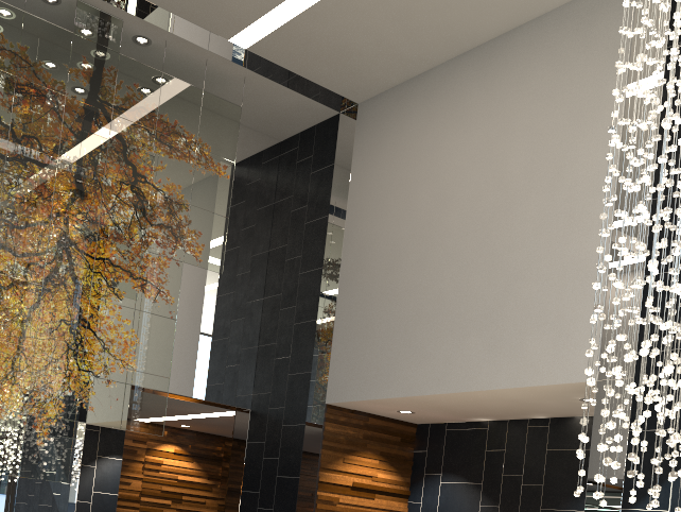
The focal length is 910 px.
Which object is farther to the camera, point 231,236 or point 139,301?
point 231,236

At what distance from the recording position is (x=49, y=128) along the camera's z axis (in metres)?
8.44

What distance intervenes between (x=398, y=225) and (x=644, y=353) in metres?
4.66

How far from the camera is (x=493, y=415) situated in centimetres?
897

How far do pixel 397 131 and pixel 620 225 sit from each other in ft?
9.88

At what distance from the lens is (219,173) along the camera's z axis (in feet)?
31.2

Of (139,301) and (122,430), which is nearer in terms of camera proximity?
(139,301)

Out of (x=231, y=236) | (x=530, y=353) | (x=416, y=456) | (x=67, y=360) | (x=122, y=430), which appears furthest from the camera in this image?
(x=231, y=236)

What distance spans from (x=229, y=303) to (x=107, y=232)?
2154 millimetres

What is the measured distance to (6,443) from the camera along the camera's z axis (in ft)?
24.9

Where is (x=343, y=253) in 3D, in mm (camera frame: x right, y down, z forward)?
(25, -14, 9781)

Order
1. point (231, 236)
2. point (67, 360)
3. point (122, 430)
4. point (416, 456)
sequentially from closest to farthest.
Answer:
point (67, 360) → point (122, 430) → point (416, 456) → point (231, 236)

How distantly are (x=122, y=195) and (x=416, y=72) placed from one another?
3054 millimetres

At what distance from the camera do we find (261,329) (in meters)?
10.6

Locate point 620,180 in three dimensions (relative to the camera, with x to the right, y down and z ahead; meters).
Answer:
(1.47, -0.37, 5.25)

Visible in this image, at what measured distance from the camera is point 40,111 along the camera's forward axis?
8.42 meters

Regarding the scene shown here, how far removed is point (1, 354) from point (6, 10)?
2.90m

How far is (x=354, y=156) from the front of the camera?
10.1 metres

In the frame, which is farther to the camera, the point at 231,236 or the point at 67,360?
the point at 231,236

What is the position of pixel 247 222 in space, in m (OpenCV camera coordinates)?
(-1.05, -0.36, 10.79)

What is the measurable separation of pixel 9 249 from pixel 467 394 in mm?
4139

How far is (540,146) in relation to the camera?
26.6ft

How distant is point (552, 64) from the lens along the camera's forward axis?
827cm
